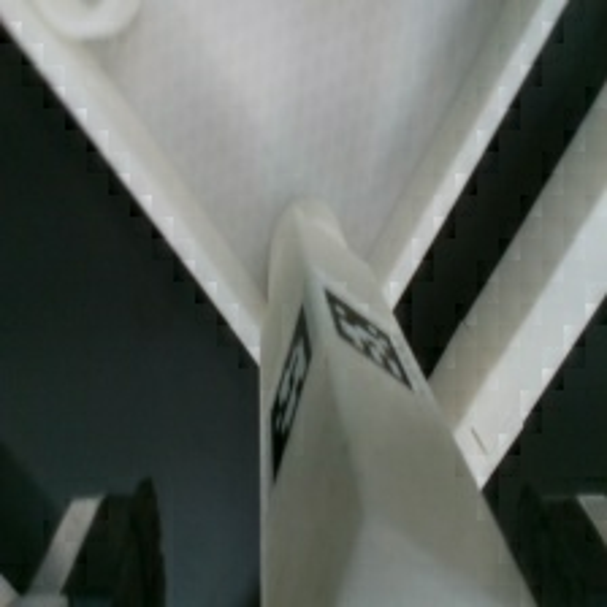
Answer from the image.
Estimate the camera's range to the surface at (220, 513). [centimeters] About 20.9 cm.
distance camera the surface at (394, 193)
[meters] About 0.183 m.
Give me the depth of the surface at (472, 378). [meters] About 0.183 m.
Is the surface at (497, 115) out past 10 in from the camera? No.
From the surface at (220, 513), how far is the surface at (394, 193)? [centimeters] About 11.8 cm.
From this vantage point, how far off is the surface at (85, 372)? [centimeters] About 18.9 cm.
